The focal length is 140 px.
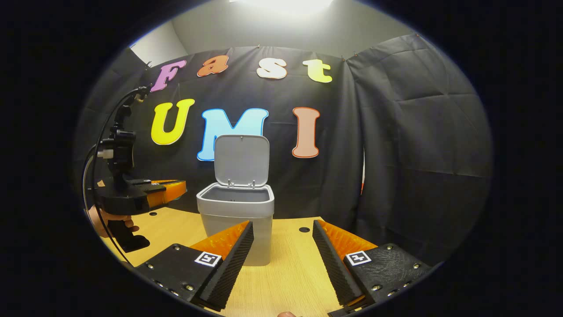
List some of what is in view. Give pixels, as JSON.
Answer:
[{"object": "wooden table", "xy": [281, 273]}]

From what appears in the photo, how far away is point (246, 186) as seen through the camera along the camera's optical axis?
481 millimetres

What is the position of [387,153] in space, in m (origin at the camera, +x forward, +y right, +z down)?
(0.568, 0.517, -0.057)

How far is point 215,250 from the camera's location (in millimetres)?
77

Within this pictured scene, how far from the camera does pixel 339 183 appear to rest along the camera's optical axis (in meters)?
0.765

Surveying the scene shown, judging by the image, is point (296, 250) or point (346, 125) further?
point (346, 125)

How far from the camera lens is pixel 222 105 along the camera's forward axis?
2.053 feet

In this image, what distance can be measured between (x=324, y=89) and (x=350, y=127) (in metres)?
0.307

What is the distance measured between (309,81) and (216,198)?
85.1 centimetres

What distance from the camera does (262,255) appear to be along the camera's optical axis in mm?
329

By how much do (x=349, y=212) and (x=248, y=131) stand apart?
0.775 m

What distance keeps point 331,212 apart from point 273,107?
768mm

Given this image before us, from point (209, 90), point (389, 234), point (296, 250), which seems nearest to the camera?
point (296, 250)

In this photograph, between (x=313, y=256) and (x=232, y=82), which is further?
(x=232, y=82)

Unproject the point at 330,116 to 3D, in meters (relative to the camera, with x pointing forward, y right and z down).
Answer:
(0.744, 0.270, -0.308)

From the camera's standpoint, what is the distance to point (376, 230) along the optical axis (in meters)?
0.567

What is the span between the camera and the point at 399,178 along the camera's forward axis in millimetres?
506

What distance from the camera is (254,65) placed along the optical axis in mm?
655
